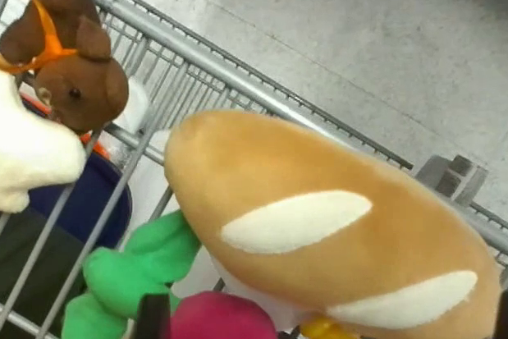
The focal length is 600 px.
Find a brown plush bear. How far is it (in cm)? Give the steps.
Location: (55, 43)
Endpoints: (31, 3), (109, 121)
Size in pixels = √((109 - 31)² + (121 - 3)²) = 141 px
True size ≈ 5.2 cm
Depth = focal length × true size / size in pixels = 600 × 5.2 / 141 = 22.1 cm
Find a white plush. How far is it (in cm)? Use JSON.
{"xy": [1, 152], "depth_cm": 23.9}
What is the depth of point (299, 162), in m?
0.206
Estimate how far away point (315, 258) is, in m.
0.205
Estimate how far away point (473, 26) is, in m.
0.898
